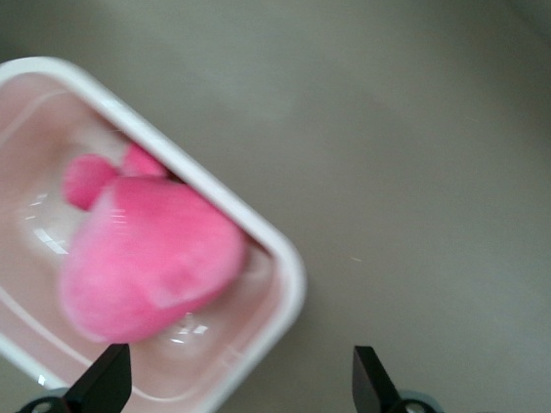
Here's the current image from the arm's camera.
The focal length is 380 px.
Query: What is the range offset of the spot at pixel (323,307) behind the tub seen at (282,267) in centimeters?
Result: 14.2cm
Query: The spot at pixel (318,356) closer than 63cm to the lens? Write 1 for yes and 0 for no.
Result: 1
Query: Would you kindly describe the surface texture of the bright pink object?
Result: It looks soft and fuzzy, like plush fabric.
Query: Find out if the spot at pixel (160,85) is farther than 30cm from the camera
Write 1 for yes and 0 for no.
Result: 1
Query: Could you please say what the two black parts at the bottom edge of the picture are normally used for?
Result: Gripping and picking things up
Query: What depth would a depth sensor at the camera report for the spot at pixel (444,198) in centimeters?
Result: 46.7cm
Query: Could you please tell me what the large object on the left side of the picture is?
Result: A pale pink plastic tub
